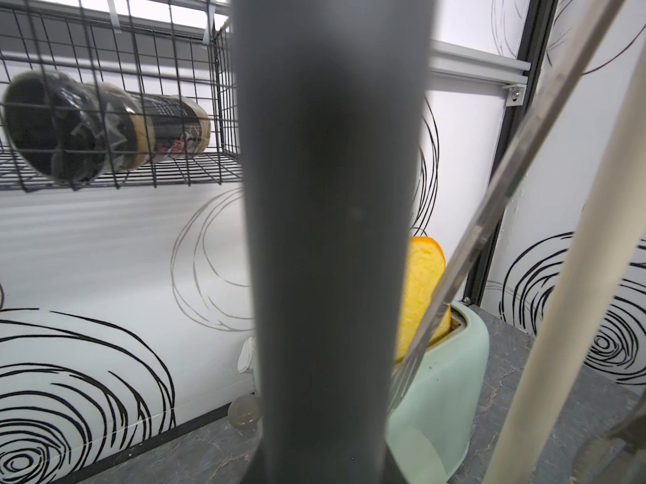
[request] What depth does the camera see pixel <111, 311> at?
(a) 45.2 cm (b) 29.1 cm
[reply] (b)
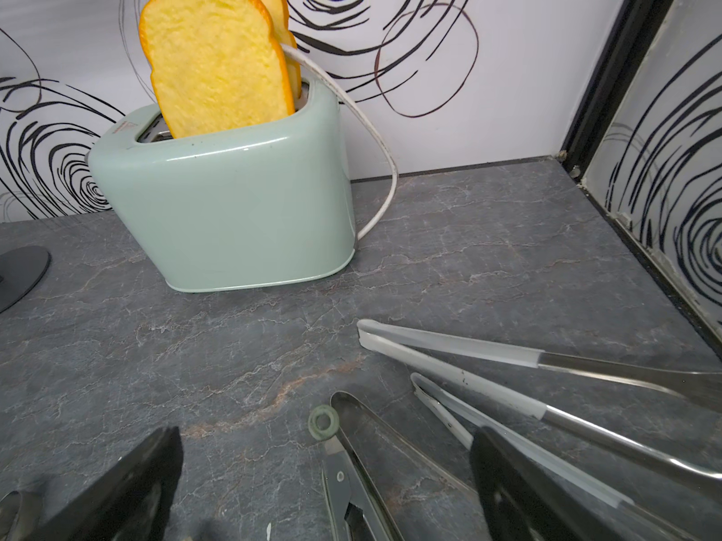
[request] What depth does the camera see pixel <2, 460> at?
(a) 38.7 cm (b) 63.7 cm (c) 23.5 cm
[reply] (c)
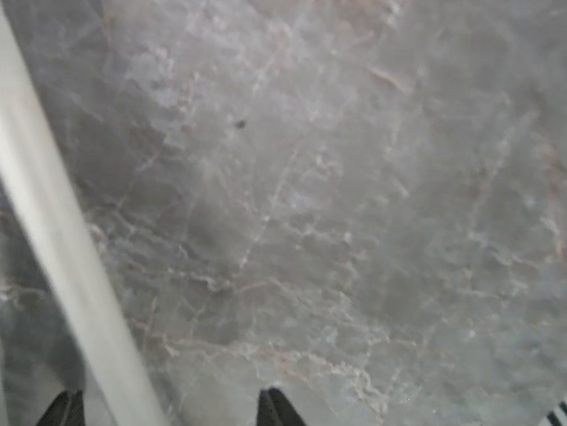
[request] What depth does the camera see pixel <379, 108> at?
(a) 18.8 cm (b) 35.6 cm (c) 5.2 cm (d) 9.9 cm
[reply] (d)
